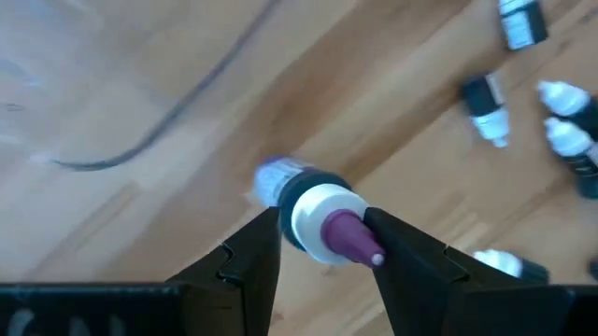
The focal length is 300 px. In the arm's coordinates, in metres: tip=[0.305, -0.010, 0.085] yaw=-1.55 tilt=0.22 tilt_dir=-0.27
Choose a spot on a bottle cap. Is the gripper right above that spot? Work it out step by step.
Bottle cap: at (565, 98)
Spot straight below the gripper: (329, 223)
Gap right in the image ≈ 0.157 m
Gap up in the image ≈ 0.052 m
Image right, in the arm's axes = (cos(yaw), sin(yaw)) = (cos(-1.55), sin(-1.55)) = (0.021, -1.000)
Image up, in the arm's axes = (-sin(yaw), cos(yaw)) = (1.000, 0.021)
Move = gap right × image right + gap up × image up = 0.157 × (0.021, -1.000) + 0.052 × (1.000, 0.021) = (0.055, -0.156) m
Goal = tip + move = (0.305, -0.010) + (0.055, -0.156) = (0.360, -0.166) m
Length of the move = √(0.055² + (-0.156)²) = 0.165 m
Lined up (within 0.02 m)? 0.165 ≥ 0.02, so no
